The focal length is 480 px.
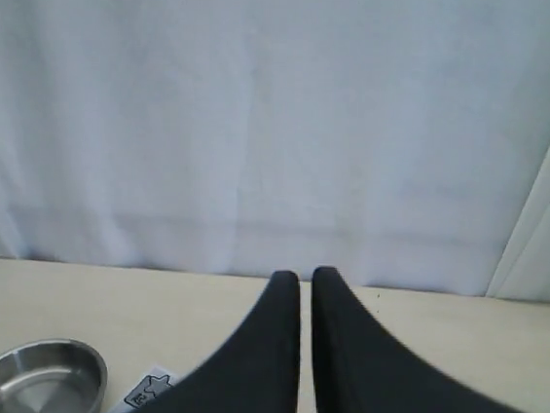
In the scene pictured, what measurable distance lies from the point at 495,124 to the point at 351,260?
0.34m

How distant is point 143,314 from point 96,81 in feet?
1.26

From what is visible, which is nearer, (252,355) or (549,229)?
(252,355)

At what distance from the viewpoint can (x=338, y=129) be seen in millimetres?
749

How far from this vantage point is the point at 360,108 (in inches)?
28.65

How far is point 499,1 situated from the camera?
63.1 cm

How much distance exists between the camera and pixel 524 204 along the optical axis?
2.575 feet

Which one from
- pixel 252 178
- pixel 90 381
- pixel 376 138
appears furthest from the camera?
pixel 252 178

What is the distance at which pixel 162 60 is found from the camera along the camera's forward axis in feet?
2.36

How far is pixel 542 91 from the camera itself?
0.69 meters

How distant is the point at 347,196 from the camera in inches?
31.93

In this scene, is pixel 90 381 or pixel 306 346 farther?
pixel 306 346

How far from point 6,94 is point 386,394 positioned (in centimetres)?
86.0

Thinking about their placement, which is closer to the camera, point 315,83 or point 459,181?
point 315,83

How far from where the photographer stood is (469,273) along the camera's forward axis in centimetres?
86.6

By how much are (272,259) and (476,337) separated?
0.37 metres

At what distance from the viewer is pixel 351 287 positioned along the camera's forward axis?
0.89 metres

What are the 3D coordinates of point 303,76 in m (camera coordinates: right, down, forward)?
(0.042, -0.194, 0.710)

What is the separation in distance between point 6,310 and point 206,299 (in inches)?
12.84

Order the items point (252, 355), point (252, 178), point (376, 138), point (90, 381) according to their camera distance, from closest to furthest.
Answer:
point (252, 355) < point (90, 381) < point (376, 138) < point (252, 178)

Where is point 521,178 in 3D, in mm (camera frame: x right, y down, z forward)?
(394, -45, 763)

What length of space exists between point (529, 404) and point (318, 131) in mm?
499

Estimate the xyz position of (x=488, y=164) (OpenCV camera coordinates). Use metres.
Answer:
(0.338, -0.067, 0.756)
